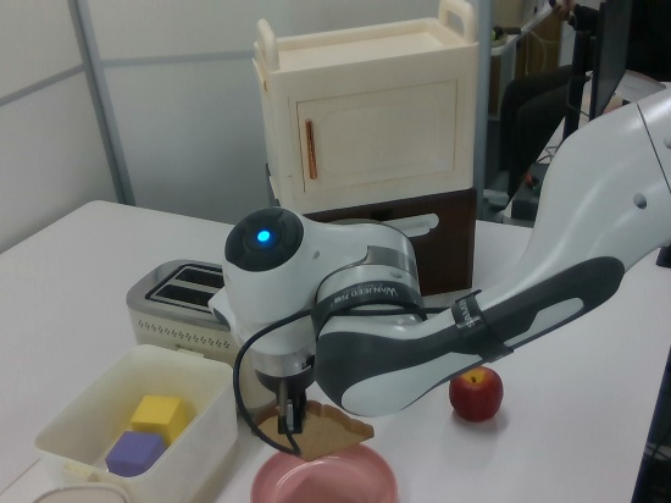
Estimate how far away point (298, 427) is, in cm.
81.8
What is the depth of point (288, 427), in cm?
81.9
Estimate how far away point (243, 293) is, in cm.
63.9
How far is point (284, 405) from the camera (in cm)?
82.0
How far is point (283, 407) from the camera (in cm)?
81.9
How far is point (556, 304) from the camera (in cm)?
55.8
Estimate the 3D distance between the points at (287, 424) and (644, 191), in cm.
44.6
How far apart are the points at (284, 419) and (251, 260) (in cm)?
27.2
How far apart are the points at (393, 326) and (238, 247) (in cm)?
14.7
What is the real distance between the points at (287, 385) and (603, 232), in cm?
36.5
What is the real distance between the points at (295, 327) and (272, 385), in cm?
12.6
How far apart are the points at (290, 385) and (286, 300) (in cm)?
16.8
